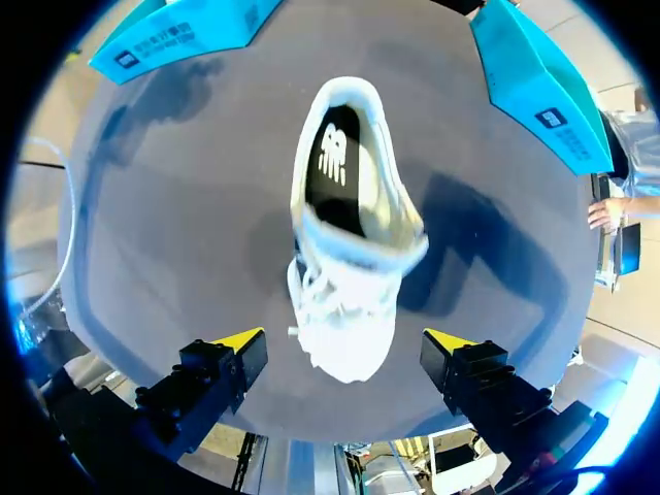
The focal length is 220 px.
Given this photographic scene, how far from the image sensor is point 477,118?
24.2cm

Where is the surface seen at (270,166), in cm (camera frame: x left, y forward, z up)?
(8.4, 22.3, 9.9)

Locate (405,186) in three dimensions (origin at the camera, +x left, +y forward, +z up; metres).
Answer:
(-0.073, 0.243, 0.080)

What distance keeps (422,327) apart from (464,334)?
0.272 feet

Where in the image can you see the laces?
[328, 284]

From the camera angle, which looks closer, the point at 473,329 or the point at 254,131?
the point at 254,131

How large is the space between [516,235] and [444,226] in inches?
5.98

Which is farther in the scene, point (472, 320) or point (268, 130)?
point (472, 320)

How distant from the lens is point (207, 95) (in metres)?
0.20

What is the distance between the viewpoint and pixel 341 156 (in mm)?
220

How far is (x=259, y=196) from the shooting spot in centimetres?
22.6

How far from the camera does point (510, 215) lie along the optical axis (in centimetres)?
26.5

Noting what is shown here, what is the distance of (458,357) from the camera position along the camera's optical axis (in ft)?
0.22

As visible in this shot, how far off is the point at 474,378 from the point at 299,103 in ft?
0.97

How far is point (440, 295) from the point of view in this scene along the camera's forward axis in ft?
0.87

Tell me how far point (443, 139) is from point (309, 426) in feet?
1.56

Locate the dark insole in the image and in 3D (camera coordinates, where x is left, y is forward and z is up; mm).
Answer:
(332, 170), at (13, 221, 89)

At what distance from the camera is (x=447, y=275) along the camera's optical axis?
26.2cm
